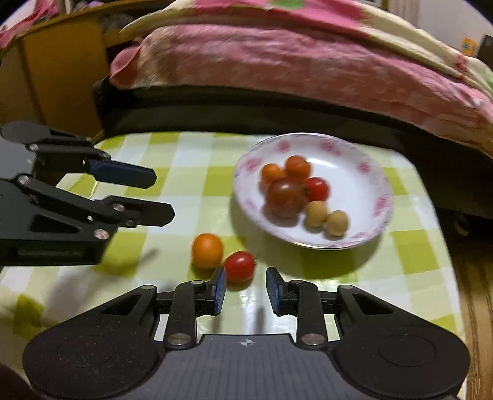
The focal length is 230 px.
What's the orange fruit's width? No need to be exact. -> Close to 29 millimeters.
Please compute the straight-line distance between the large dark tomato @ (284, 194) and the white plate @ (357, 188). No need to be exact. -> ~108 millimeters
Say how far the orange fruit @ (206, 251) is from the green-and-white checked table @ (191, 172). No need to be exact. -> The distance is about 141 millimeters.
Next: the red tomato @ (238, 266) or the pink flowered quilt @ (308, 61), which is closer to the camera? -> The red tomato is closer.
